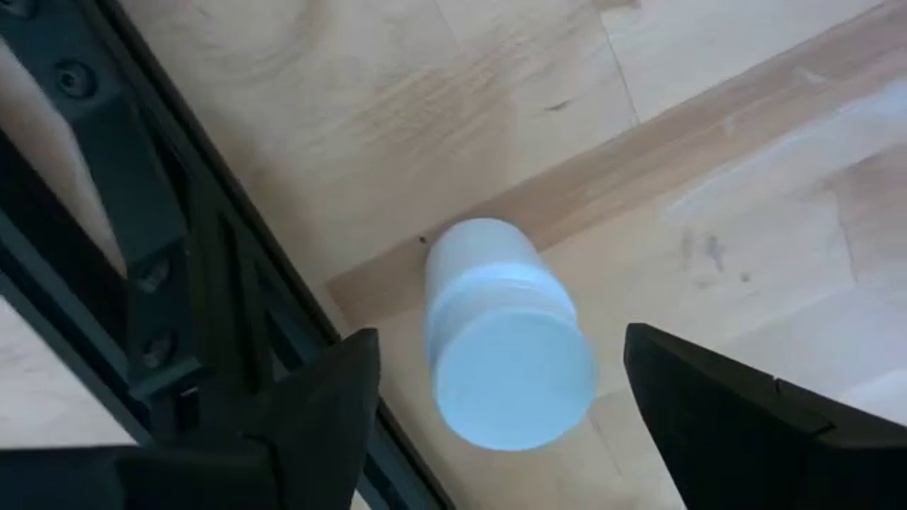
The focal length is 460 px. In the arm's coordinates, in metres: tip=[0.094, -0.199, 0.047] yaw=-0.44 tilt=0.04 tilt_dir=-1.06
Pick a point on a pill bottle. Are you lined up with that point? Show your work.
Pill bottle: pixel (505, 340)
Where the gripper would land: (499, 340)
Gap right in the picture ≈ 0.001 m
Gap up in the picture ≈ 0.004 m
Picture right, in the arm's axes = (cos(yaw), sin(yaw)) = (cos(-0.44), sin(-0.44)) = (0.905, -0.426)
Picture up, in the arm's axes = (-sin(yaw), cos(yaw)) = (0.426, 0.905)
Move = gap right × picture right + gap up × picture up = 0.001 × (0.905, -0.426) + 0.004 × (0.426, 0.905) = (0.003, 0.003) m
Target = tip + move = (0.094, -0.199) + (0.003, 0.003) = (0.097, -0.196) m
Length of the move = √(0.003² + 0.003²) = 0.004 m
Lined up (within 0.02 m)? 0.004 < 0.02, so yes
